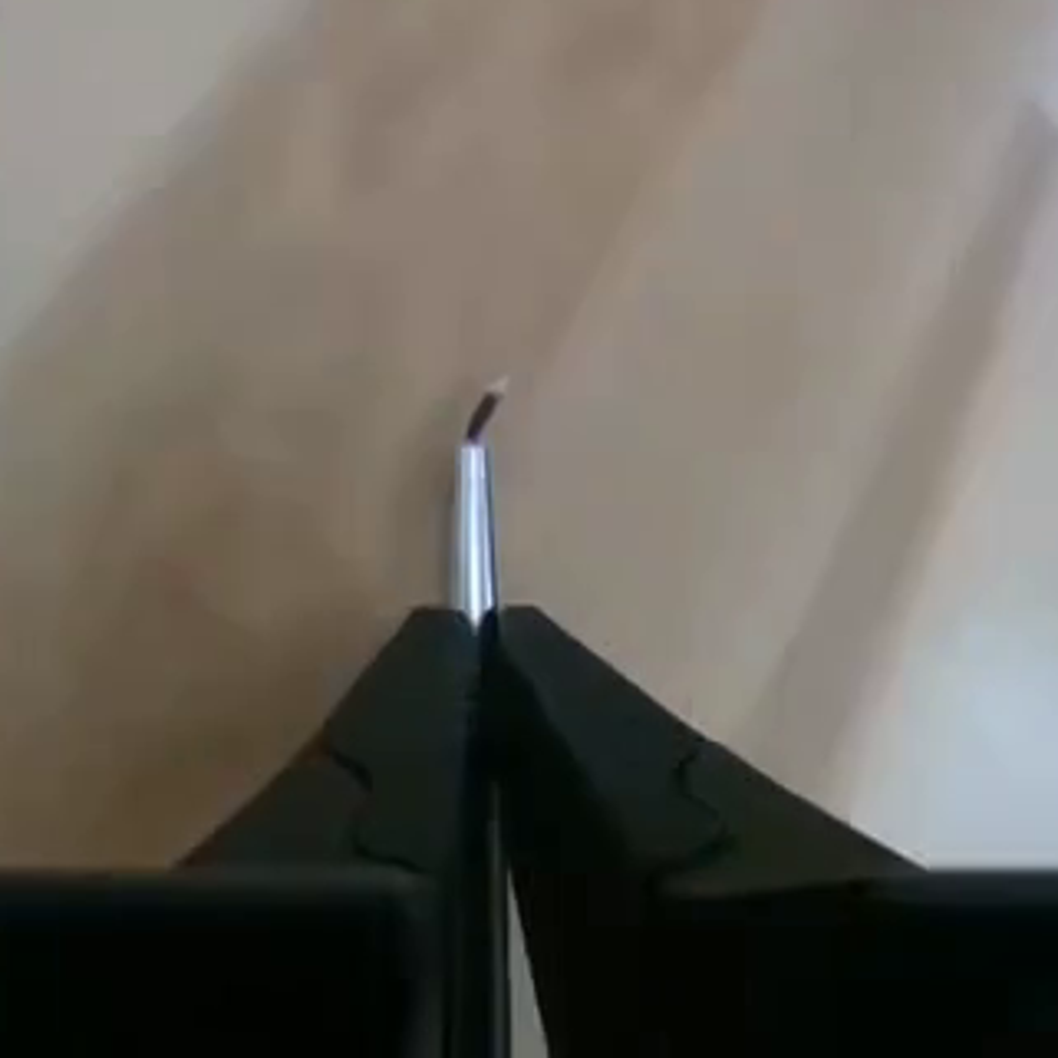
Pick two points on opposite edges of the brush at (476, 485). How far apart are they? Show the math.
Actual size ≈ 2.1 cm
Opposite edges: (472, 621), (479, 400)
Size in the image = √((479 − 472)² + (621 − 400)²) = 221 px
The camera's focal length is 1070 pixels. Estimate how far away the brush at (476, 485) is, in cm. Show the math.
Distance = focal length × actual size / size in the image = 1070 × 2.1 / 221 = 10.2 cm
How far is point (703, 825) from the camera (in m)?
0.06
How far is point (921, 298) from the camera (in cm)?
12.1
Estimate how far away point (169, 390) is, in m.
0.10
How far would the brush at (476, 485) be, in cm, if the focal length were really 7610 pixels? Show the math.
Distance = focal length × actual size / size in the image = 7610 × 2.1 / 221 = 72.3 cm
